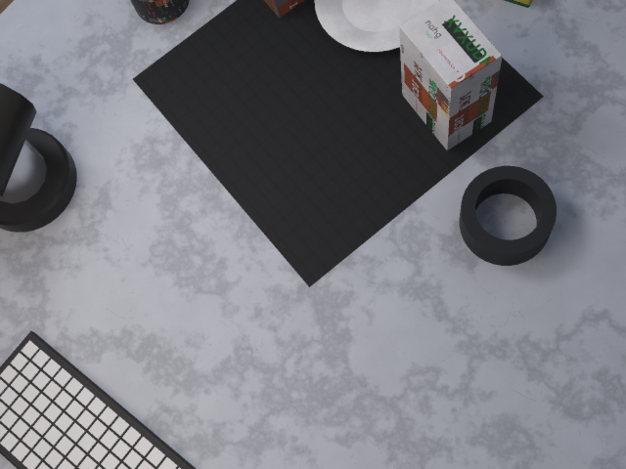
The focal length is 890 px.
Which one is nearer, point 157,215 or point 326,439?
point 326,439

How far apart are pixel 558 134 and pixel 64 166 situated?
2.054 ft

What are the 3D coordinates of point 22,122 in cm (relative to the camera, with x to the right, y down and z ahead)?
(-33.6, -13.0, 103.3)

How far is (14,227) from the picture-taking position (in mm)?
1133

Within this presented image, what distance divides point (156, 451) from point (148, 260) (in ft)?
0.79

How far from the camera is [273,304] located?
3.562ft

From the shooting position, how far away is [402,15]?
1.19 m

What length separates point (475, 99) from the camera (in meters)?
1.03

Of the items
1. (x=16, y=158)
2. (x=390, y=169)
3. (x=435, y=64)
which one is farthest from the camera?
(x=390, y=169)

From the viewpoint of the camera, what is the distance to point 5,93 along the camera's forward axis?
3.317 feet

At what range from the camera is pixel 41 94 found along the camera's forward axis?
1.22 meters

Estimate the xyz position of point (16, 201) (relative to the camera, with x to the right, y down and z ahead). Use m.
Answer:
(-0.376, -0.041, 1.128)

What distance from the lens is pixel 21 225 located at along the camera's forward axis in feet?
3.70

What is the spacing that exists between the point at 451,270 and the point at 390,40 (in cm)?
31.8

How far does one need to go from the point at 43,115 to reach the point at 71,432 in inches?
17.05

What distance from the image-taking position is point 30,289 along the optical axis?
1.13 meters

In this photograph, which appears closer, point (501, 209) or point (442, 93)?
point (442, 93)
